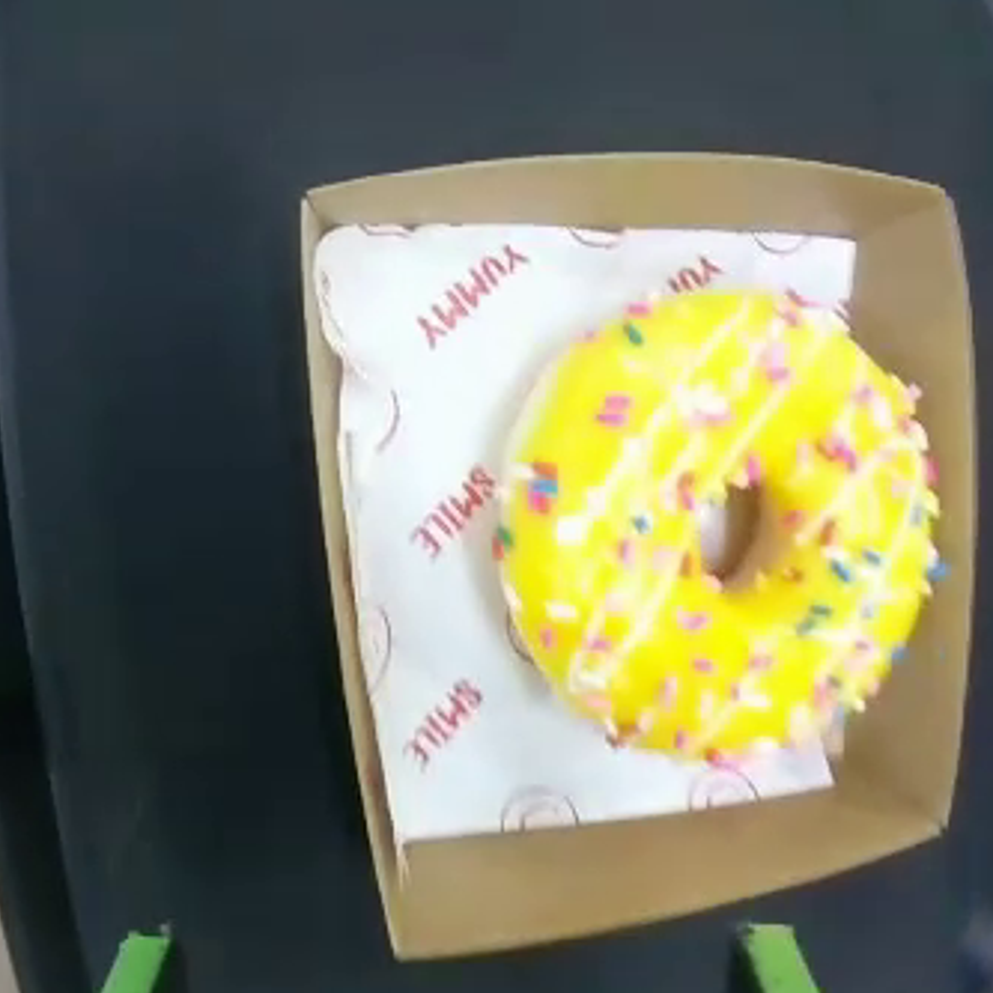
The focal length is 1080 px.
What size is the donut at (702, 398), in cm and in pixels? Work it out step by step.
Real span ≈ 8.9 cm
Edges: (706, 292), (727, 763)
Span in pixels = √((727 - 706)² + (763 - 292)²) = 471 px
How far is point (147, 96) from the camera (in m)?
0.188
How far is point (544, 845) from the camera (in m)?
0.231
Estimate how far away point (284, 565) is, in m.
0.215
